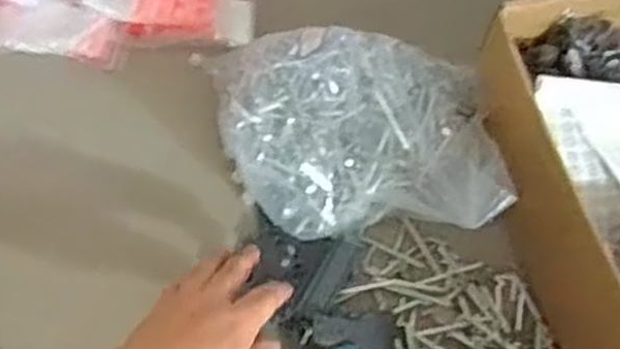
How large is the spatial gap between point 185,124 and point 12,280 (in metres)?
0.198

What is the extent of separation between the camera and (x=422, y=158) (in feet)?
2.196

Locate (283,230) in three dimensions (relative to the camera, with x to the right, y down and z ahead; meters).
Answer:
(-0.022, 0.043, 0.649)

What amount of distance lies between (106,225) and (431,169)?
264 mm

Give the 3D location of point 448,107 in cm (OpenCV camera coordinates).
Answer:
(11.2, -5.5, 68.7)

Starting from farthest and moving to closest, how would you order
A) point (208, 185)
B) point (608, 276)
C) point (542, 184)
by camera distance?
point (208, 185) → point (542, 184) → point (608, 276)

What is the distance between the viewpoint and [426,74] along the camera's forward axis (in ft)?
2.270

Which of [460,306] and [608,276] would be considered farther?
[460,306]

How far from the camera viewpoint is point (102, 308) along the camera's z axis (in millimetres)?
618

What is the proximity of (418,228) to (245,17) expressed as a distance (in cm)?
25.6

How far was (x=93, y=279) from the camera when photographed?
2.070 feet

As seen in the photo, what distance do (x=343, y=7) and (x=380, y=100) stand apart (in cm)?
18.5

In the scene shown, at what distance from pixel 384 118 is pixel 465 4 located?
0.229 m

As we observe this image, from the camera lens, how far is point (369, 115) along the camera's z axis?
0.662 metres

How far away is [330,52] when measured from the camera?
0.662 m

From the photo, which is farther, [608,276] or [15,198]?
[15,198]

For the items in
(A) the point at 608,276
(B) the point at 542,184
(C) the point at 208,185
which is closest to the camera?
(A) the point at 608,276

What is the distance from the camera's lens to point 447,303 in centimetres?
65.1

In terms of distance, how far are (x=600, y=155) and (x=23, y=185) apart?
1.517ft

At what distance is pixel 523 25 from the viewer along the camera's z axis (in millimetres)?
673

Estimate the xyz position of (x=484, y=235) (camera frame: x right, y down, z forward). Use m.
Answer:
(0.141, 0.049, 0.700)

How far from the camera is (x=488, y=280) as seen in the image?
67.7cm

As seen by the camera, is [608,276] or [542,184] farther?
[542,184]
